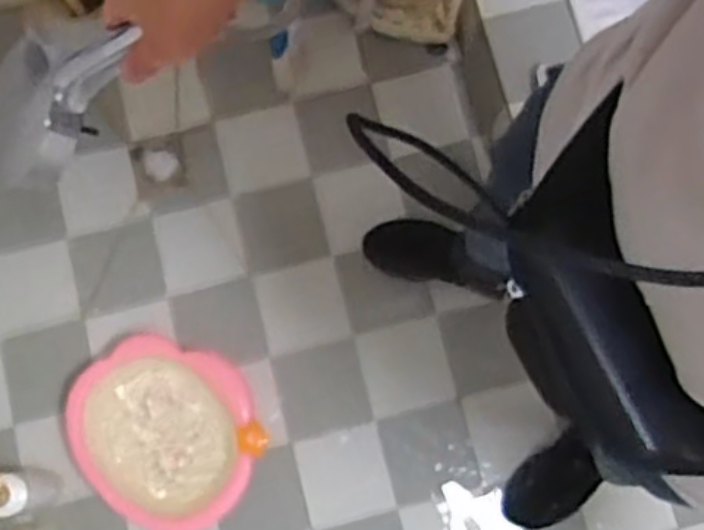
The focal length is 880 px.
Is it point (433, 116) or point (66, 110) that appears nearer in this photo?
point (66, 110)

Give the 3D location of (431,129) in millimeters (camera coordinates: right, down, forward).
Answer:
(160, -269, 1754)

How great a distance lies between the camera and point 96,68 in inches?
26.15

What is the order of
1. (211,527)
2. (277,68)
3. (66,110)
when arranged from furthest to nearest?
(277,68)
(211,527)
(66,110)

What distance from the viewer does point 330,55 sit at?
1680mm

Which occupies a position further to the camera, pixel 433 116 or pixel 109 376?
pixel 433 116

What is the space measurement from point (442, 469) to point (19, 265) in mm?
878

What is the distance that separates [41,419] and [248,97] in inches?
27.63

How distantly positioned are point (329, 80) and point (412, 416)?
0.659 meters

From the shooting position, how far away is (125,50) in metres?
0.657

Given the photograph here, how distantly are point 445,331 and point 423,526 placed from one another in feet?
1.129

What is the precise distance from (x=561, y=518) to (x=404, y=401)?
13.07 inches

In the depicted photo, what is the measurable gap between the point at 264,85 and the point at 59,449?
0.768 m

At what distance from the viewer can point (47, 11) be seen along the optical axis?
168.0cm

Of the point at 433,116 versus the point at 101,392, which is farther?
the point at 433,116

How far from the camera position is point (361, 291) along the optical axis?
1.626 metres

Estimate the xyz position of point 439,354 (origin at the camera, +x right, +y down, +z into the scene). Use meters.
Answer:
(0.157, 0.161, 1.575)

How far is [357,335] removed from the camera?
161.0 cm

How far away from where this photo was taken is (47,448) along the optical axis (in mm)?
1561

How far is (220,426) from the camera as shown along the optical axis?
1563 mm

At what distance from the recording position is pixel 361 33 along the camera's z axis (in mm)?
1678

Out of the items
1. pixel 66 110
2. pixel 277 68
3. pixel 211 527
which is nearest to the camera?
pixel 66 110

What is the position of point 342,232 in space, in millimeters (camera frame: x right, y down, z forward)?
(-18, -61, 1647)
